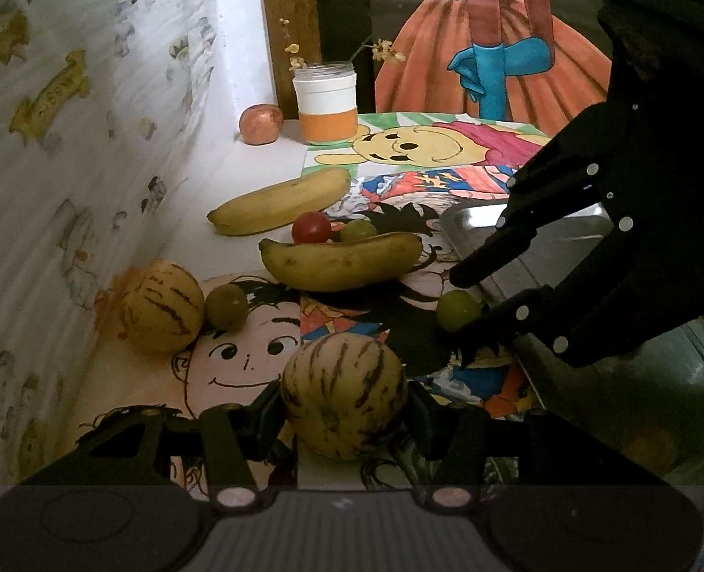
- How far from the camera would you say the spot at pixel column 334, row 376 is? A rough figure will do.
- 5 in.
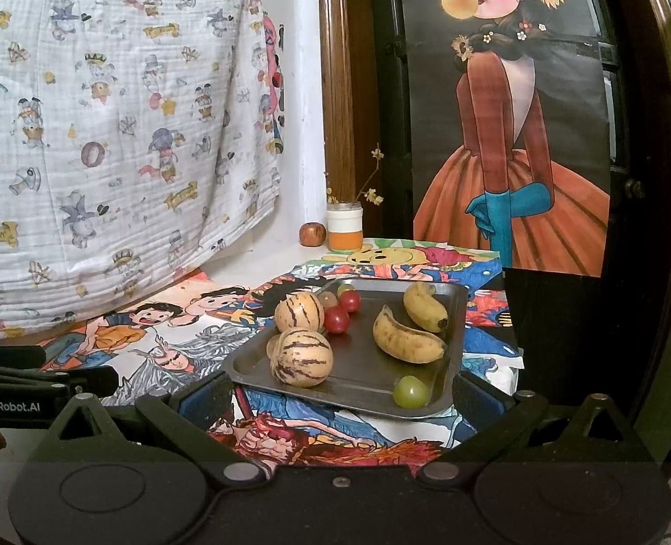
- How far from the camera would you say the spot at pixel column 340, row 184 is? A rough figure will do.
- 33 in.
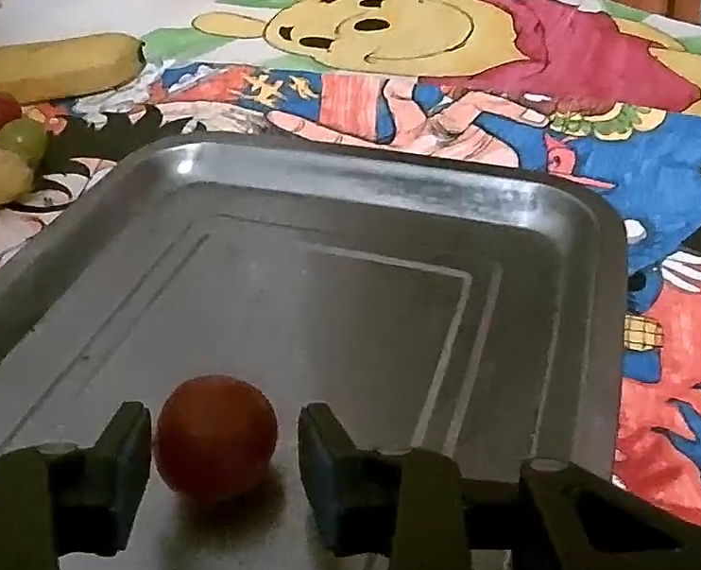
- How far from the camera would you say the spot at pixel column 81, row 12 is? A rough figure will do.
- 19 in.
